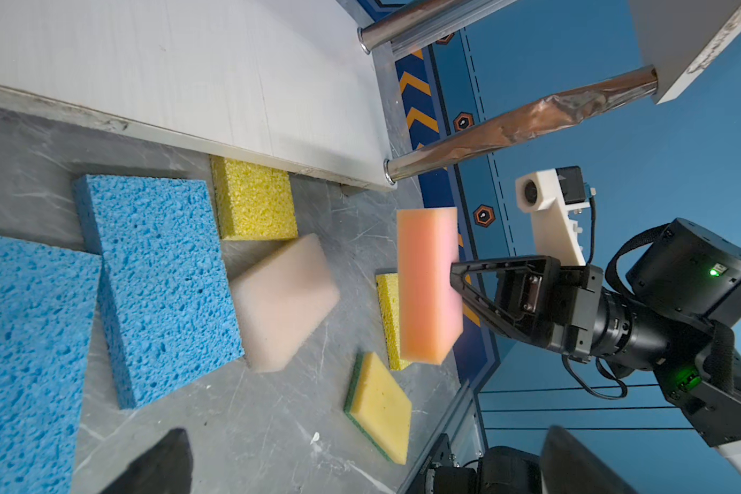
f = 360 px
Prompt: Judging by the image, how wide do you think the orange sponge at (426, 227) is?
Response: 0.04 m

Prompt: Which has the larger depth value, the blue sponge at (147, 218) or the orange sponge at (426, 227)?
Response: the orange sponge

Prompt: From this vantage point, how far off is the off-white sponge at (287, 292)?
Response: 0.29 m

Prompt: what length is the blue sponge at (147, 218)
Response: 0.12 m

